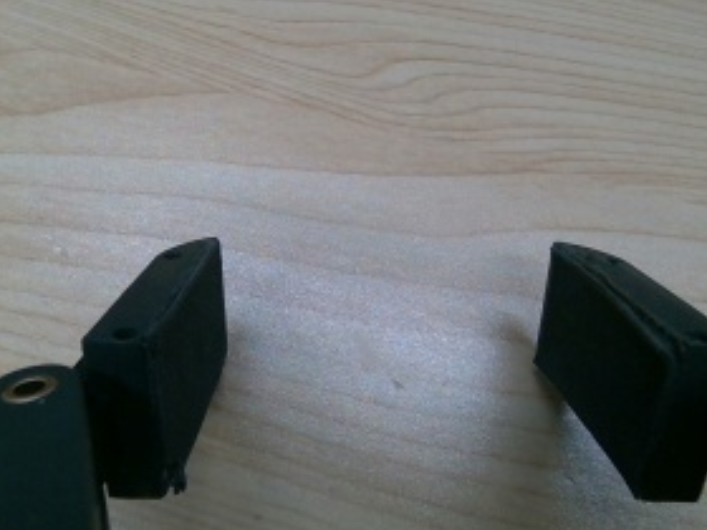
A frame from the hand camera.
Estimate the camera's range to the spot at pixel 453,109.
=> around 13.9 centimetres
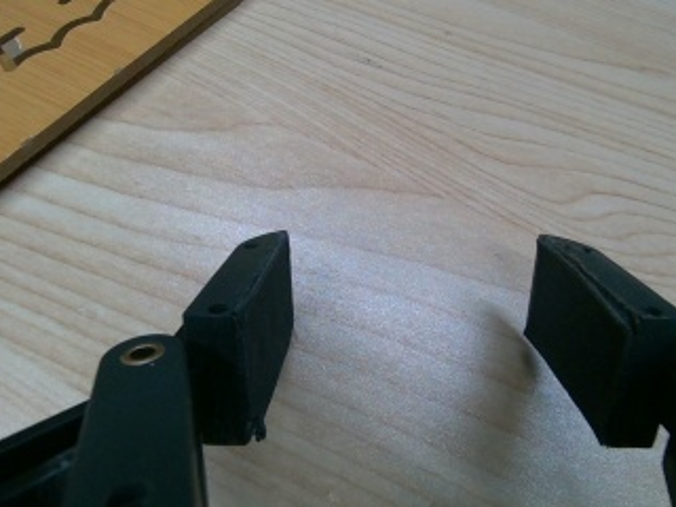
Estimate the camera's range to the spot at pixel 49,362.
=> around 10.3 centimetres
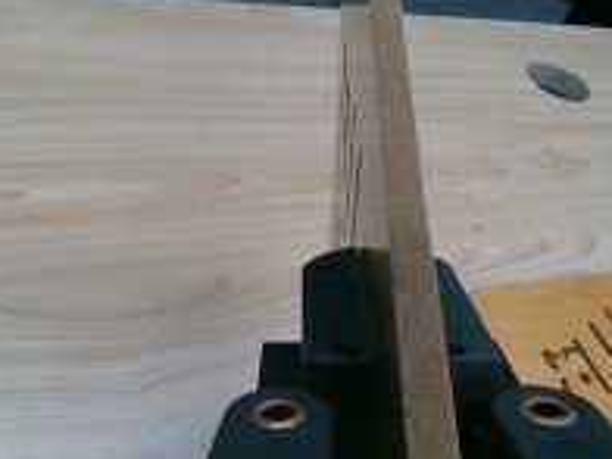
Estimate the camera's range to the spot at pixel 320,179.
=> around 34.3 centimetres
